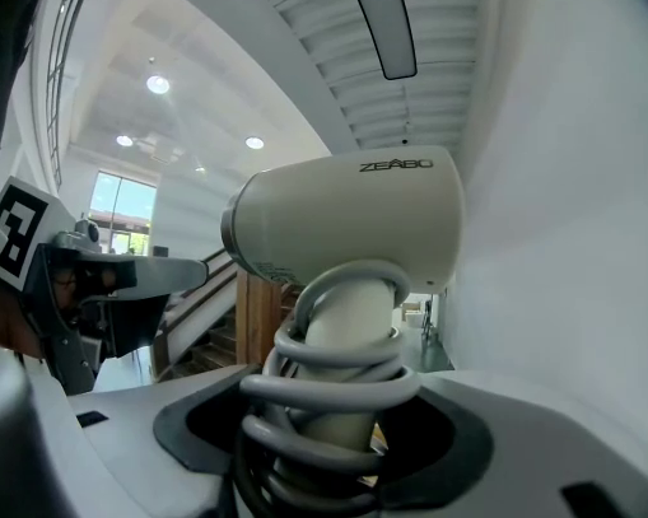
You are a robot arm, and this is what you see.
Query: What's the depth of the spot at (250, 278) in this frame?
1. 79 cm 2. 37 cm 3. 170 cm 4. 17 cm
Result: 1
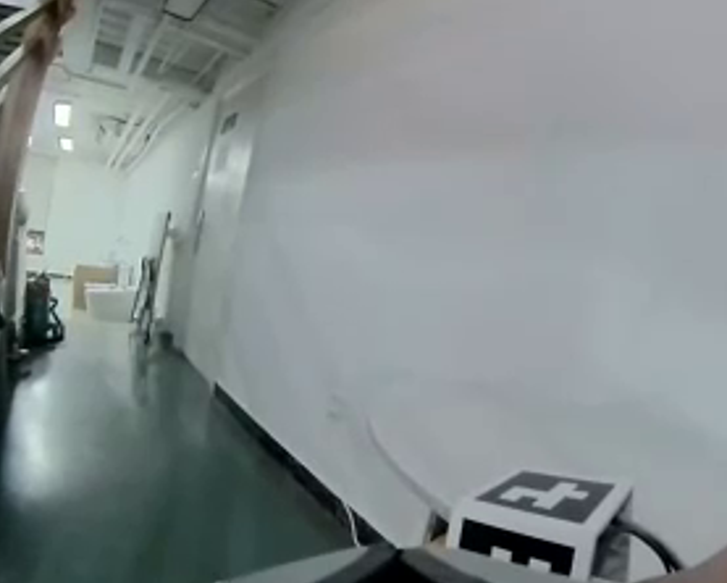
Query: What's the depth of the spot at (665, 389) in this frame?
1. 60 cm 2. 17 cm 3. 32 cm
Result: 1
